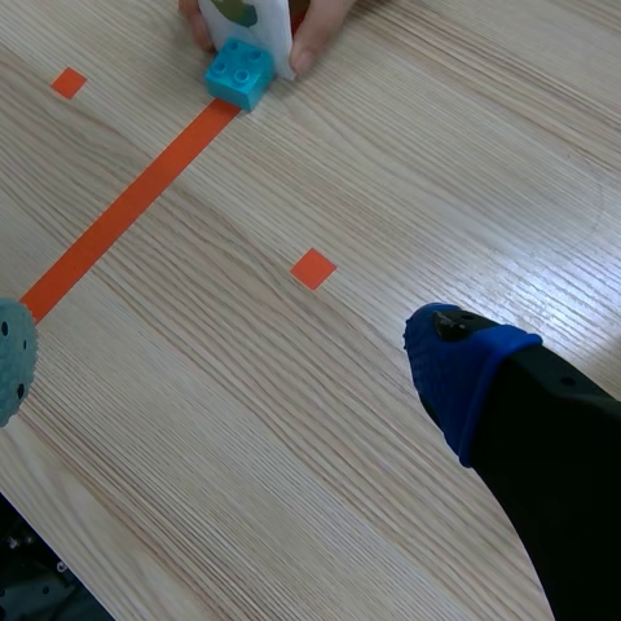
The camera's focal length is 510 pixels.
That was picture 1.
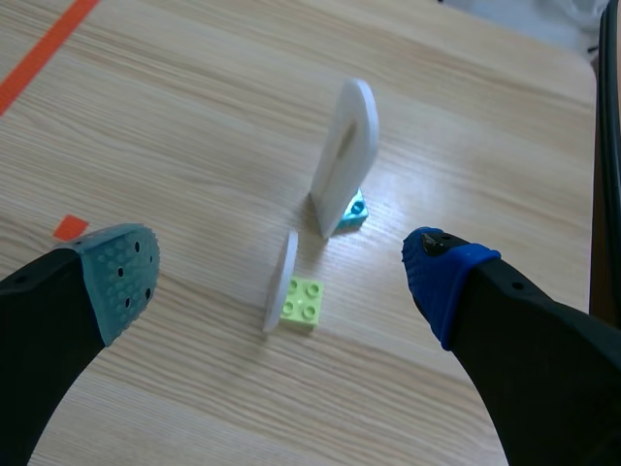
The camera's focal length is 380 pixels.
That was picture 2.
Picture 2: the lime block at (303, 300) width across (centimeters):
2.9
